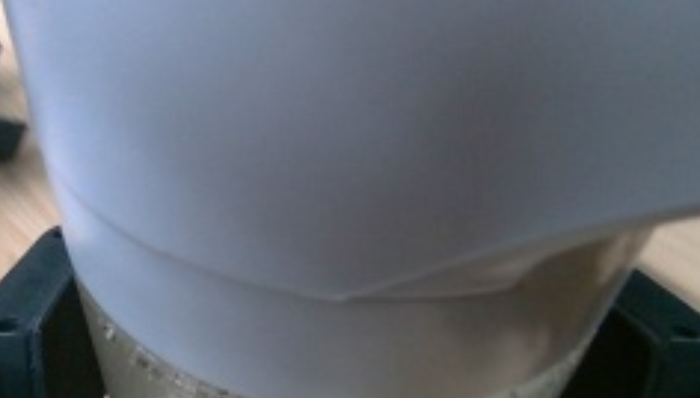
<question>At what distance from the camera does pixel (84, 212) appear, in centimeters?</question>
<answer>It's about 5.8 centimeters away.</answer>
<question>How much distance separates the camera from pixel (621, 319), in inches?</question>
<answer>3.1 inches from the camera.</answer>
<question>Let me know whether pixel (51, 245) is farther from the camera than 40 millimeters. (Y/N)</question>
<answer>Y</answer>
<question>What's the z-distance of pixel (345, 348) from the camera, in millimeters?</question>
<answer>That's 58 millimeters.</answer>
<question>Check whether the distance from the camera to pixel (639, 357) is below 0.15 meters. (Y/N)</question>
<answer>Y</answer>
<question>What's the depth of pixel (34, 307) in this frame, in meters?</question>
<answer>0.068 meters from the camera.</answer>
